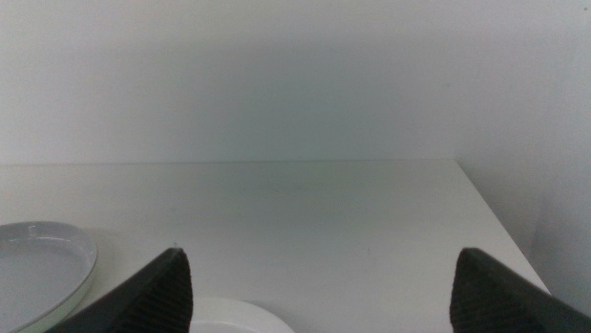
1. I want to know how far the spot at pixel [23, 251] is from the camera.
45.3 cm.
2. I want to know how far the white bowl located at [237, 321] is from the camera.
36.3 cm.
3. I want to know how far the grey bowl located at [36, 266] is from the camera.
43.3 cm.
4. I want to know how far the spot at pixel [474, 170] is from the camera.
66.9 cm.
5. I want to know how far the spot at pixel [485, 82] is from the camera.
61.1 cm.
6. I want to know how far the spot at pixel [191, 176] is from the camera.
62.1 cm.
